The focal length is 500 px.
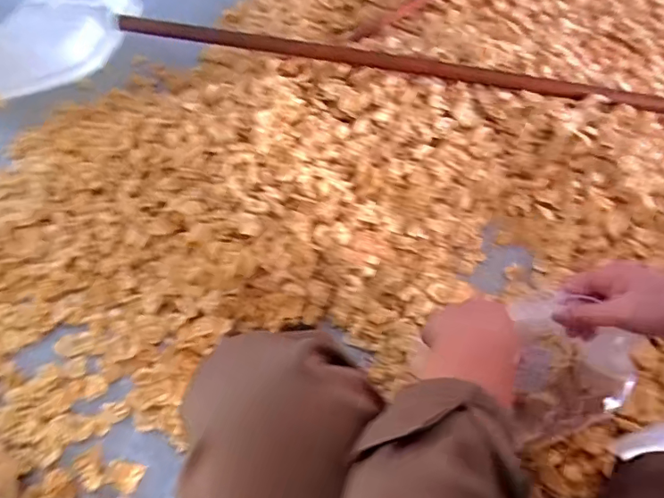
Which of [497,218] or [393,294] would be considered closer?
[393,294]

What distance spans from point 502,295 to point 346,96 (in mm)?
516

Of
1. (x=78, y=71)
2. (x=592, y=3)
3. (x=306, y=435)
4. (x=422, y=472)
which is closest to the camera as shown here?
(x=422, y=472)

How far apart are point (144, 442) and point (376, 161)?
68.8 cm

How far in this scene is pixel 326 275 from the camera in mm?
870

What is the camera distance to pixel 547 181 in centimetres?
102.1

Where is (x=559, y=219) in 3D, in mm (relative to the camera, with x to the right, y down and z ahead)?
(428, -54, 991)

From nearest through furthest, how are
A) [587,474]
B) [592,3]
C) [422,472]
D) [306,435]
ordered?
[422,472]
[306,435]
[587,474]
[592,3]

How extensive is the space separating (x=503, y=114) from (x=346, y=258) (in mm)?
483

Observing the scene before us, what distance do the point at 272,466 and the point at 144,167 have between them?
80.4 centimetres

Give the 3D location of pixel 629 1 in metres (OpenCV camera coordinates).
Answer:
(0.833, -0.698, 1.500)

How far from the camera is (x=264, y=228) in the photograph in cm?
89.0

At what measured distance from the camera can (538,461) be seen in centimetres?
74.3

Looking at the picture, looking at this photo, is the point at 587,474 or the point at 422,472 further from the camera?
the point at 587,474

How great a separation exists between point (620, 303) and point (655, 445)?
401 millimetres

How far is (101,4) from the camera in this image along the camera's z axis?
1079 mm

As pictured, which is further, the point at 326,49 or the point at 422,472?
the point at 326,49

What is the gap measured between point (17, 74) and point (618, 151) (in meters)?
1.326

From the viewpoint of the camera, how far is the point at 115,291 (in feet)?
2.814

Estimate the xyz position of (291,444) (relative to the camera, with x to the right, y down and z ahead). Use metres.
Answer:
(-0.025, 0.118, 0.299)

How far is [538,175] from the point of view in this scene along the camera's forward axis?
1030 mm

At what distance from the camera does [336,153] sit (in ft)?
3.470

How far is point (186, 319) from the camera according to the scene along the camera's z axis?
0.836 meters
